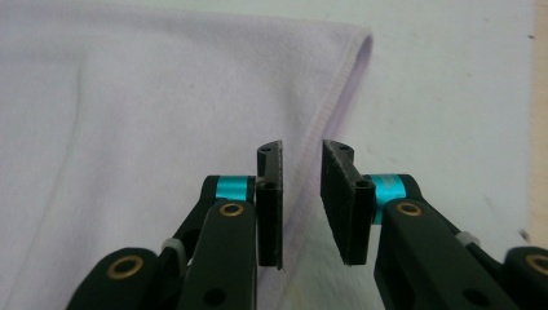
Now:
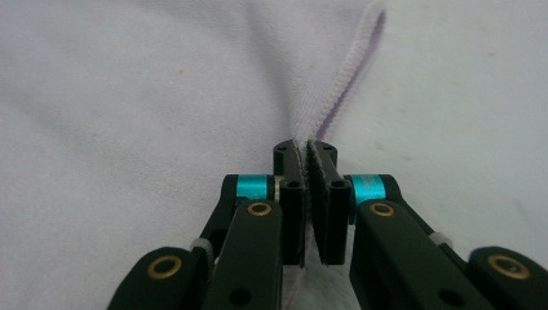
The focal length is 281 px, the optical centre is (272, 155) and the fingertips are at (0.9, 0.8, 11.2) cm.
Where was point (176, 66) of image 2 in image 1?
[188, 81]
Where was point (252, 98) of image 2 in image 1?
[246, 110]
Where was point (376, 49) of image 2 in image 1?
[366, 69]
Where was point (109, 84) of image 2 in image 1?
[133, 96]
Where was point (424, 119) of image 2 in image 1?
[410, 128]
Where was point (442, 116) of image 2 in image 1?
[426, 126]
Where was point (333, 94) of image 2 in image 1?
[329, 107]
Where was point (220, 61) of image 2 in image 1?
[225, 78]
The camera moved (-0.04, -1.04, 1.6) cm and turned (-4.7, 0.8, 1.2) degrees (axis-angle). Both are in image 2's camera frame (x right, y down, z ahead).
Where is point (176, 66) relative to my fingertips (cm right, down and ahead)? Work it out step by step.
Match in image 1: (188, 81)
Lens distortion: small
With the camera's turn undone = (188, 81) rotated by (4.7, -0.8, -1.2) degrees = (180, 57)
Parallax in y = 57 - 66 = -9 px, too small to triangulate
Estimated depth ≈ 15.8 cm
Right of the camera = (x - centre x) * depth / focal length = (176 - 272) * 15.8 / 281 = -5.4 cm
Down from the camera = (y - centre y) * depth / focal length = (66 - 155) * 15.8 / 281 = -5.0 cm
Offset = (right, down, depth) - fingertips = (-5.4, -5.0, 15.8) - (0.9, 0.8, 11.2) = (-6.3, -5.8, 4.6) cm
If I closed now, would that point be between the fingertips? no
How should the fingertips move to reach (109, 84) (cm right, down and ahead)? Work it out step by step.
Match in image 1: (133, 96)
Lens distortion: small
With the camera's turn undone = (133, 96) rotated by (4.7, -0.8, -1.2) degrees = (124, 74)
Parallax in x = 124 - 109 = 15 px
Pixels from centre = 124 - 272 = -148 px
Depth = (focal length * move right - pixels from centre * move ahead) / parallax = (281 * (-0.04) - (-148) * 1.6) / 15 = (-11.24 - (-236.8)) / 15 = 225.56 / 15 = 15.0 cm
Right of the camera ≈ -8.8 cm
Down from the camera ≈ -3.9 cm
Offset = (right, down, depth) - fingertips = (-8.8, -3.9, 15.0) - (0.9, 0.8, 11.2) = (-9.7, -4.7, 3.8) cm
If I closed now, would that point be between the fingertips? no
